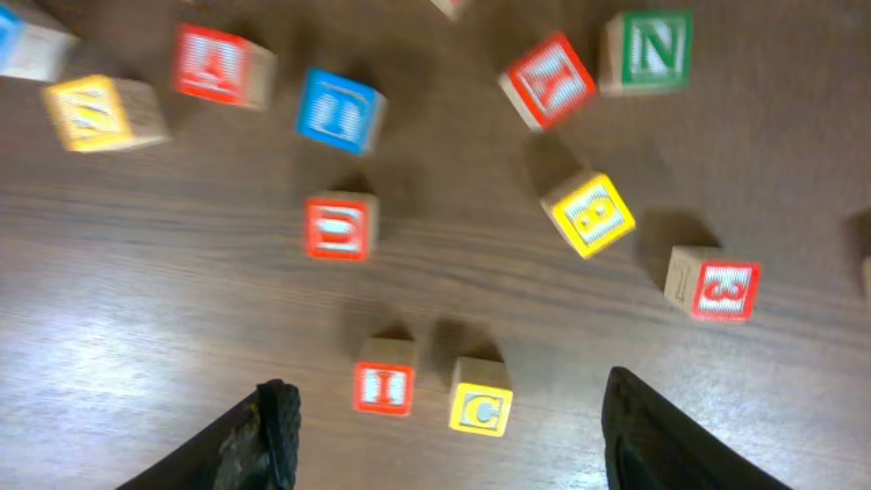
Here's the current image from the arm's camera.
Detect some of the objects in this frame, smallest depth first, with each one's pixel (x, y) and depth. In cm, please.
green letter block: [645, 51], 19.4 cm
red letter block: [550, 82], 19.8 cm
red letter block: [214, 66], 20.2 cm
blue letter block: [336, 110], 20.5 cm
yellow letter block: [93, 113], 20.9 cm
yellow letter block: [587, 208], 21.2 cm
red letter block: [342, 226], 21.9 cm
red letter block: [707, 283], 21.9 cm
red letter block: [384, 372], 23.8 cm
yellow letter block: [482, 395], 23.9 cm

